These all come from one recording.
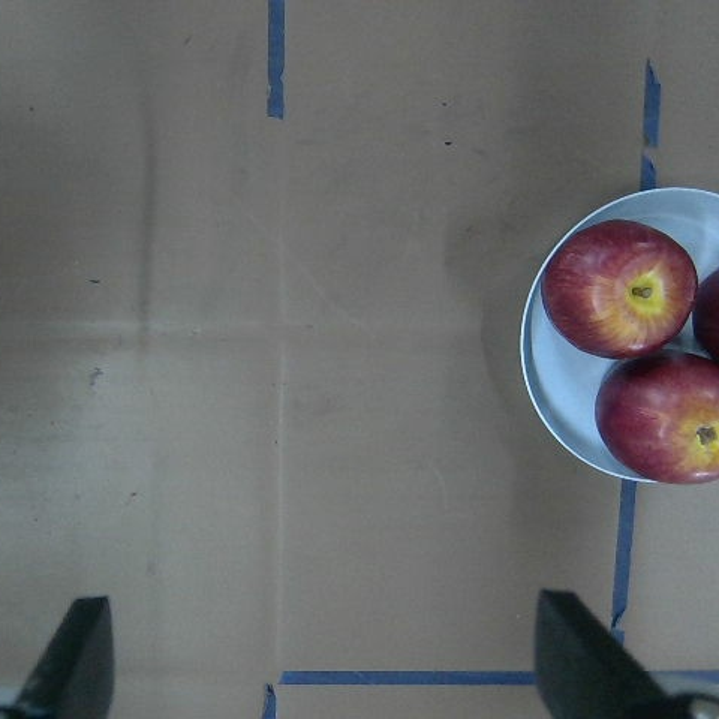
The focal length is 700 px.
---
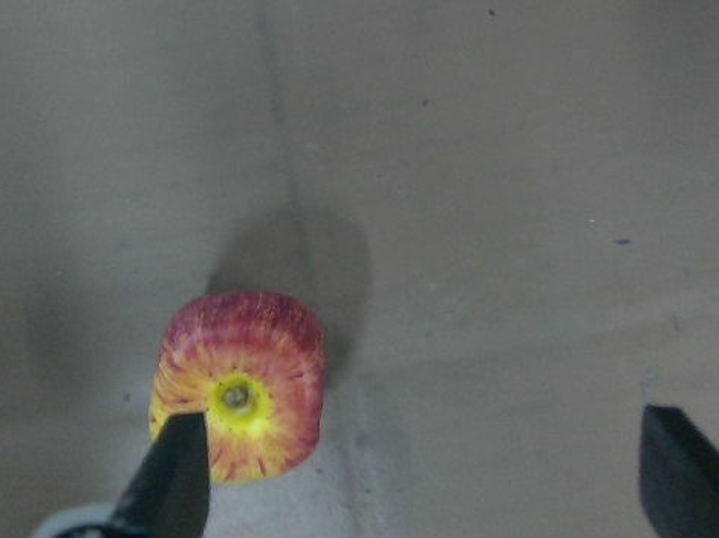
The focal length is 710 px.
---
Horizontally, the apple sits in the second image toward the left.
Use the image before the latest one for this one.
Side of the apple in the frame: right.
